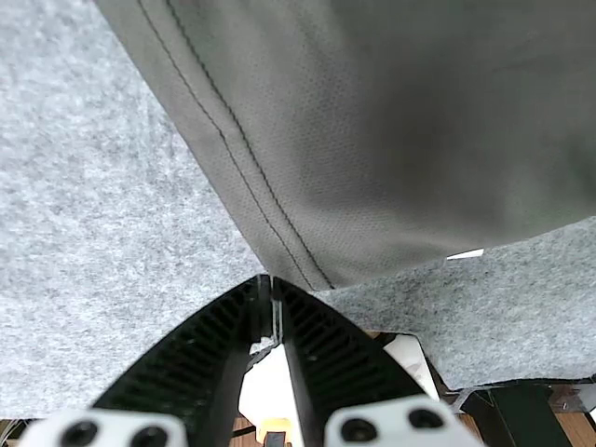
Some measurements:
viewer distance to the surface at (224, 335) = 10 centimetres
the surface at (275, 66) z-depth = 13 centimetres
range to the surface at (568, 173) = 16 centimetres
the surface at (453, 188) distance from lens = 16 centimetres
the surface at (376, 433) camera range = 7 centimetres
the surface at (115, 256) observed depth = 17 centimetres
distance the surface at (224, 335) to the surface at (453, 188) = 10 centimetres
